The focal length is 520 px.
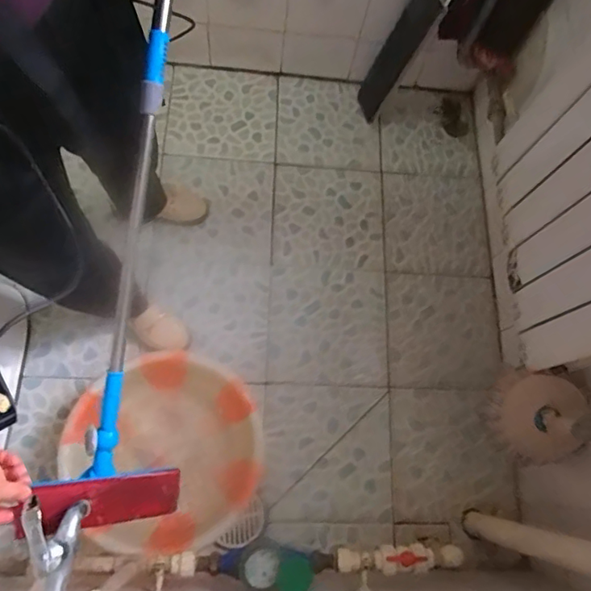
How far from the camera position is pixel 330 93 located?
1.496m

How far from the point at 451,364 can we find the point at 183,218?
0.791 meters

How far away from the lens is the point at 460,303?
4.376 ft

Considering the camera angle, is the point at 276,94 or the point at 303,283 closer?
the point at 303,283

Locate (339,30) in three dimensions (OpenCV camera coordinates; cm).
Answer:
(11.7, -69.5, 132.5)

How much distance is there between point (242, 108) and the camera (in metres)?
1.457

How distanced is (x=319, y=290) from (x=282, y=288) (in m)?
0.096

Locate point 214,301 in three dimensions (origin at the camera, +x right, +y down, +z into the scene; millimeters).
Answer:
(-201, 15, 1309)

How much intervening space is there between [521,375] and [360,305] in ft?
1.429

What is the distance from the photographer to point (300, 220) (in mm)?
1375

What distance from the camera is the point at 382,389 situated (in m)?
1.259

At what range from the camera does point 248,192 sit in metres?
1.390

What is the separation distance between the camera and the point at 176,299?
1266mm

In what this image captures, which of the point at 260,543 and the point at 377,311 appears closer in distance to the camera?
the point at 260,543

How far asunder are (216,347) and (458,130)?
0.924 meters

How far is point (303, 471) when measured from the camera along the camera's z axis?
4.015 ft

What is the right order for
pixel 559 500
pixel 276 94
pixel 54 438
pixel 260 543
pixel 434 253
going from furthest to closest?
pixel 276 94 > pixel 434 253 > pixel 54 438 > pixel 559 500 > pixel 260 543

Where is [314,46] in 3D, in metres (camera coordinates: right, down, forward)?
(0.054, -0.681, 1.385)

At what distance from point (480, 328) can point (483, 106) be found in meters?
0.624

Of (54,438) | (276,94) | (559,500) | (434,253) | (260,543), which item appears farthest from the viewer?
(276,94)

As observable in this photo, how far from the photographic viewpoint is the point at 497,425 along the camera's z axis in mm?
1022

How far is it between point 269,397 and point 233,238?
0.437 meters

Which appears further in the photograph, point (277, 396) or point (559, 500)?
point (277, 396)
